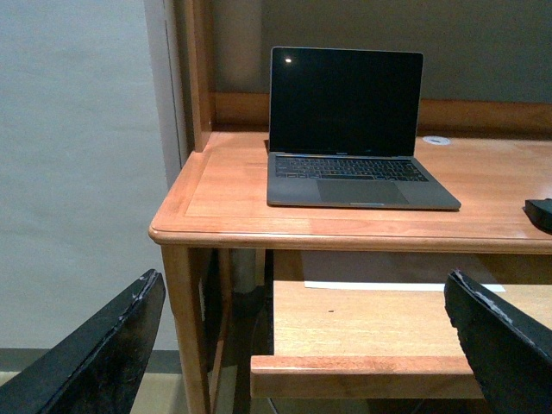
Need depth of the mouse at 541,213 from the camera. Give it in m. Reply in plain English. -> The camera is separated from the mouse at 541,213 by 0.448 m.
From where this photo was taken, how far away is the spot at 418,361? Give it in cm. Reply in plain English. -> The camera is separated from the spot at 418,361 by 31.7 cm.
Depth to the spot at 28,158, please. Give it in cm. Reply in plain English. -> From where the picture was taken, the spot at 28,158 is about 68.6 cm away.
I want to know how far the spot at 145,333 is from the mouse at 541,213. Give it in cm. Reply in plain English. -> distance from the spot at 145,333 to the mouse at 541,213 is roughly 52.7 cm
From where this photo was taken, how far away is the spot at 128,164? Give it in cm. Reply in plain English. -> Seen from the camera, the spot at 128,164 lies at a depth of 70.6 cm.
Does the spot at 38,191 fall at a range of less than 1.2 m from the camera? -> yes
